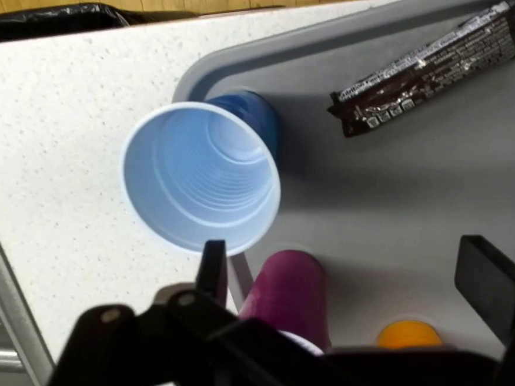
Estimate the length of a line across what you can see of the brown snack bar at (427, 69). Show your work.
Actual span ≈ 3.2 cm
Edges: (417, 48), (439, 91)
Span in the image = √((439 − 417)² + (91 − 48)²) = 48 px
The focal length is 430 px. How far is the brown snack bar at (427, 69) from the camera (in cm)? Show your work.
Distance = focal length × actual span / span in the image = 430 × 3.2 / 48 = 28.7 cm
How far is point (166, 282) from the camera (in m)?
0.435
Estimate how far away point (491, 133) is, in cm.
31.6
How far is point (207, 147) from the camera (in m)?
0.344
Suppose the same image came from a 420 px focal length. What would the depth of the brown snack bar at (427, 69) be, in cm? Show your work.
Distance = focal length × actual span / span in the image = 420 × 3.2 / 48 = 28.0 cm
